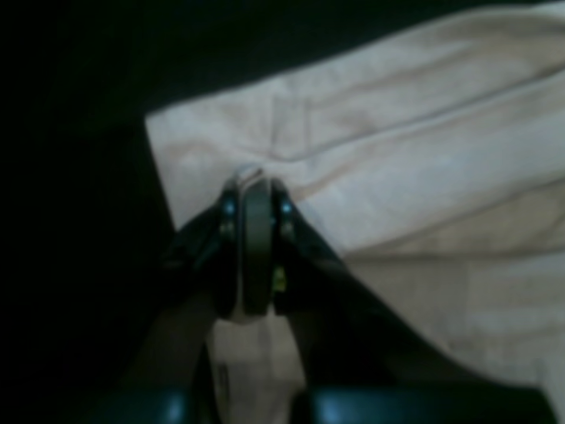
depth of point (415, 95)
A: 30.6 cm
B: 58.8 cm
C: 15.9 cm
C
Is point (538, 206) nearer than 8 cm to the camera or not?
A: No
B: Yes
A
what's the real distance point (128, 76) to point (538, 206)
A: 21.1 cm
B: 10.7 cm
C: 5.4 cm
A
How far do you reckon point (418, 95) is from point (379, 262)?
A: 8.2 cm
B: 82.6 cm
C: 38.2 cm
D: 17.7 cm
A
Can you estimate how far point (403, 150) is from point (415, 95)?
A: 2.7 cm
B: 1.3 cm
A
